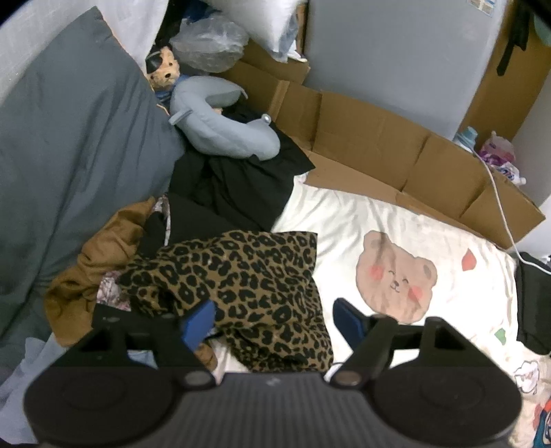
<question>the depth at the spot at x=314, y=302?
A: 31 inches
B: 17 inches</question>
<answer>B</answer>
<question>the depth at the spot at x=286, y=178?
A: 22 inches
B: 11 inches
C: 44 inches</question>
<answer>A</answer>
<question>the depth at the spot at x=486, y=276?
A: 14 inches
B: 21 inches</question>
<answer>B</answer>
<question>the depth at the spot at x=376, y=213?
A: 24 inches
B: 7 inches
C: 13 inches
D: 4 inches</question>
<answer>A</answer>
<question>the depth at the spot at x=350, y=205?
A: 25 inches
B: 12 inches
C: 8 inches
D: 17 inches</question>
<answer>A</answer>
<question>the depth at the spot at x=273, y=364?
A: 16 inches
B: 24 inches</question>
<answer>A</answer>
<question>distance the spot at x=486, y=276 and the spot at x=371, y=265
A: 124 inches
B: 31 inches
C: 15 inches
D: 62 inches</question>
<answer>C</answer>
